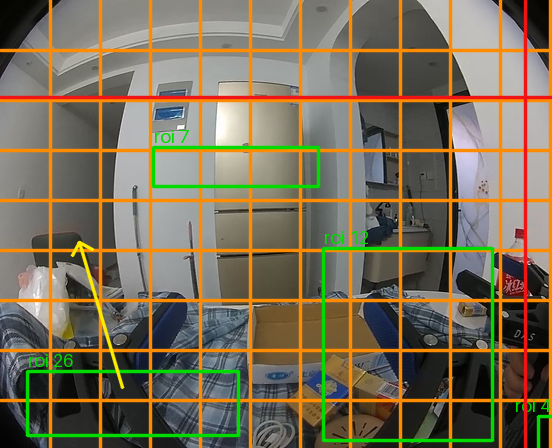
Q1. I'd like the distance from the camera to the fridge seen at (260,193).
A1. 1169 millimetres

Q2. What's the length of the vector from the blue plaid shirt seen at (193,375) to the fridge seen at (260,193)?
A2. 1023 millimetres

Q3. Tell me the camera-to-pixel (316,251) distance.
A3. 1722 millimetres

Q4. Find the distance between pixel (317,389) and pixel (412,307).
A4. 282 millimetres

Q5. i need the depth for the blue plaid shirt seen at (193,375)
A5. 242 millimetres

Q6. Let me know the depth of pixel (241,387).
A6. 215 millimetres

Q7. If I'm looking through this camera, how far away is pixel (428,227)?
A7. 1624 millimetres

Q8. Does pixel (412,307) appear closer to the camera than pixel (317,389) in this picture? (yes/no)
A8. no

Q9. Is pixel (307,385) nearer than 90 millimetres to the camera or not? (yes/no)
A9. no

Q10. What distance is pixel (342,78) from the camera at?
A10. 1290 millimetres

